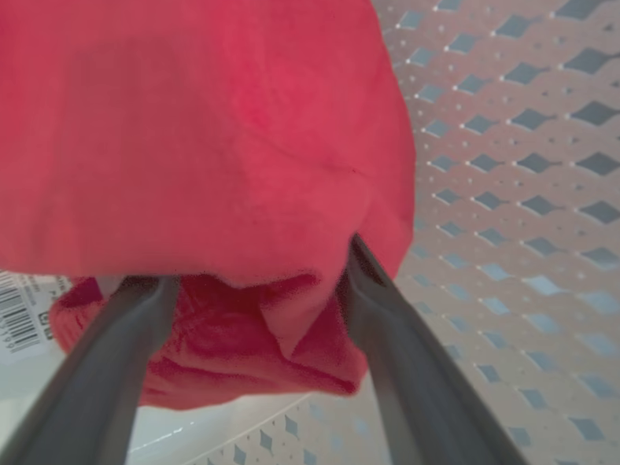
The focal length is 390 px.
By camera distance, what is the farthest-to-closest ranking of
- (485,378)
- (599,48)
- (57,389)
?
1. (485,378)
2. (599,48)
3. (57,389)

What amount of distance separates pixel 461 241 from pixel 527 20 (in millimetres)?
68

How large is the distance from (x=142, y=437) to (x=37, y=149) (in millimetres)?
128

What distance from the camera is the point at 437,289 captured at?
14.6cm

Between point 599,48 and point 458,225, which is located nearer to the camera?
point 599,48

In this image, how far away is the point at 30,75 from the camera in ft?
0.276

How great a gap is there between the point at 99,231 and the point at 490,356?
123mm

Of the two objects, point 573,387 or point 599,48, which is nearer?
point 599,48

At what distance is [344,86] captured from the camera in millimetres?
104

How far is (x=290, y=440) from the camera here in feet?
0.522

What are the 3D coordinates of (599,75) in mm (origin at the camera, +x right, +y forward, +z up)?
(62, 83, 34)

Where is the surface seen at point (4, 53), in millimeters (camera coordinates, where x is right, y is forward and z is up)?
(-76, 84, 44)

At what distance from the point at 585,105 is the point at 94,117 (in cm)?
11.1

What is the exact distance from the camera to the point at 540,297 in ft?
0.377

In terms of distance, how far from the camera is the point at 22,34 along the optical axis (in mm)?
85

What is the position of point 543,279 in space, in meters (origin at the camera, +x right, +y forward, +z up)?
(0.065, 0.113, -0.013)

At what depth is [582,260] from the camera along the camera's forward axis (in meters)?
0.103

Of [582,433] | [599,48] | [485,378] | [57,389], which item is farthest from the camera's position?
[485,378]

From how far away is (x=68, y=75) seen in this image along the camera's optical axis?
8.3 centimetres

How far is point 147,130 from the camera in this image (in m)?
0.079

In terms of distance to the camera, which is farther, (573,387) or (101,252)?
(573,387)

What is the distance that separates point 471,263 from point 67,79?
129 mm

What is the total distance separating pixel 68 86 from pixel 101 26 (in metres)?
0.016
